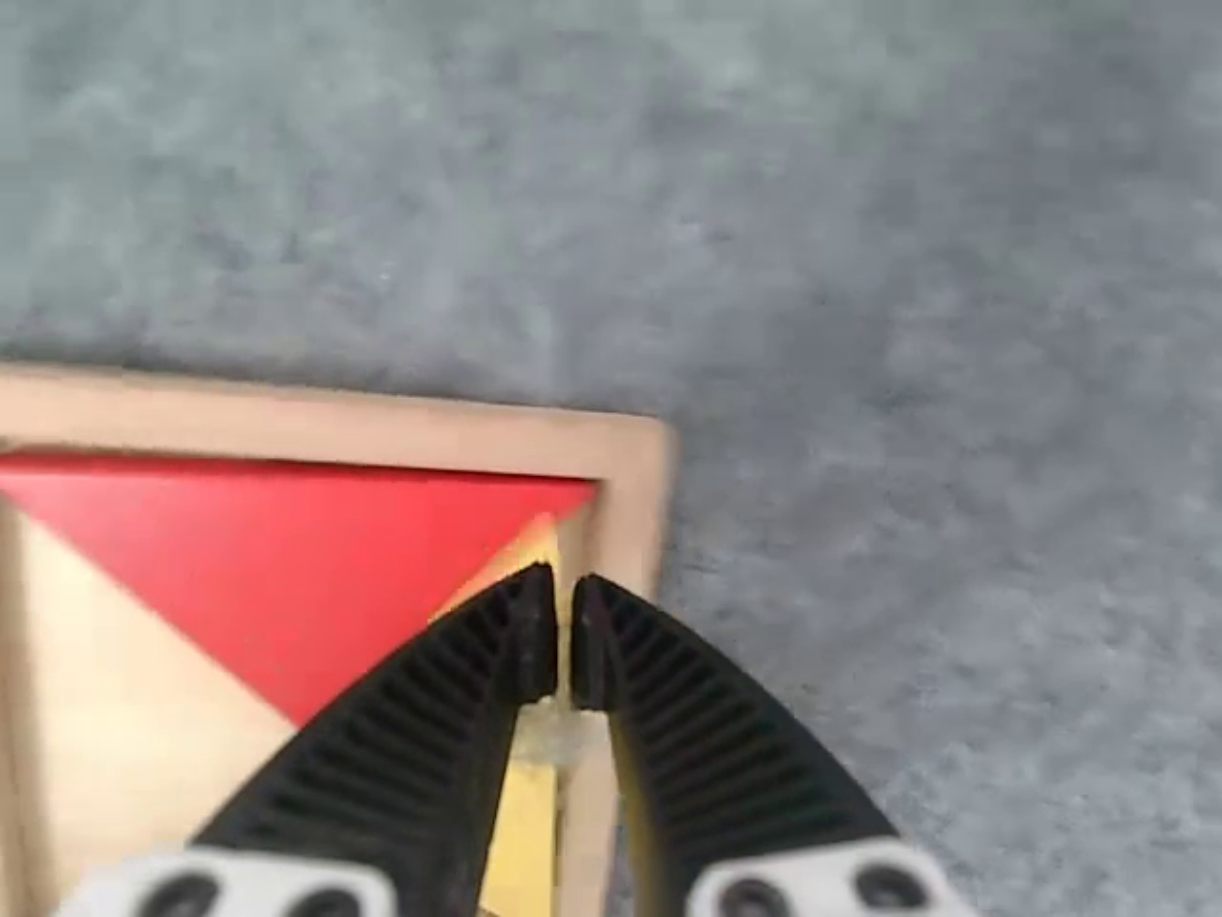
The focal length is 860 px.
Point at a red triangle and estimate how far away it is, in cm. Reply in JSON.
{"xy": [287, 554], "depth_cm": 14.7}
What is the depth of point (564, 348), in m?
0.157
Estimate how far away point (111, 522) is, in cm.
14.0
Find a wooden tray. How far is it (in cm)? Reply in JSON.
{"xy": [344, 411], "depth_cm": 14.5}
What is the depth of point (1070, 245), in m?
0.166
